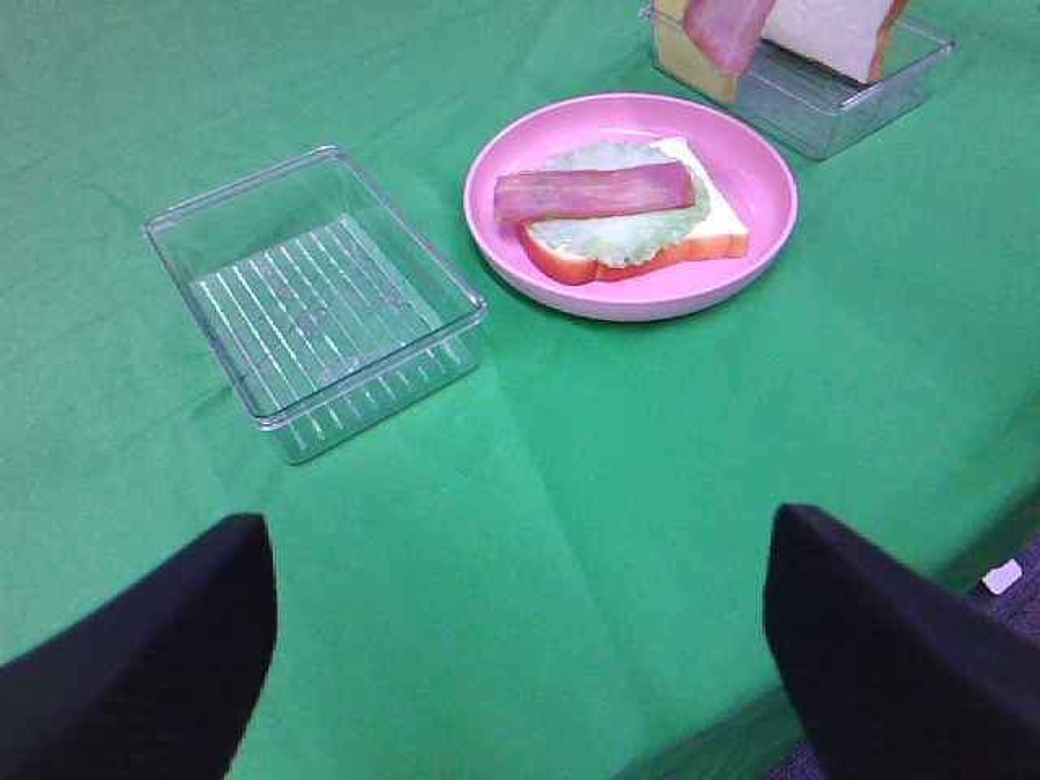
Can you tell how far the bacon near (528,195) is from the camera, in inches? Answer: Around 19.9 inches
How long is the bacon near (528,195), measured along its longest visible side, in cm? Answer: Around 12.6 centimetres
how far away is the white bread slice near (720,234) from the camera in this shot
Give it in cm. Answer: Around 49.6 centimetres
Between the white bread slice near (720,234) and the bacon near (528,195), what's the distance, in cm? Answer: Around 12.2 centimetres
